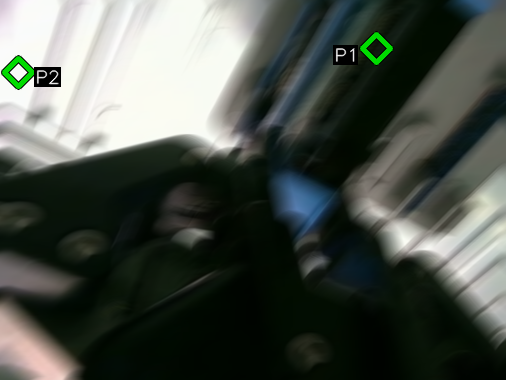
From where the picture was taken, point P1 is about 103 mm away.
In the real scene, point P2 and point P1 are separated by 259 mm, point to point.
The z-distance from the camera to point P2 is 267 mm.
